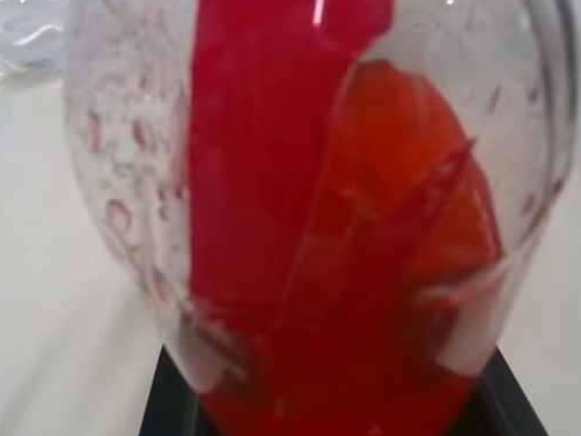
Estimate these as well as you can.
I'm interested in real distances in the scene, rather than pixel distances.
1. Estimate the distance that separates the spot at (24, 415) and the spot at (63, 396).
0.013 metres
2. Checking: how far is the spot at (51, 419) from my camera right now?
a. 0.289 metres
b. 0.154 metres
b
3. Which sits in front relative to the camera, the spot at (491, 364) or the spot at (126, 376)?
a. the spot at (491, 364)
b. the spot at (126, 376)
a
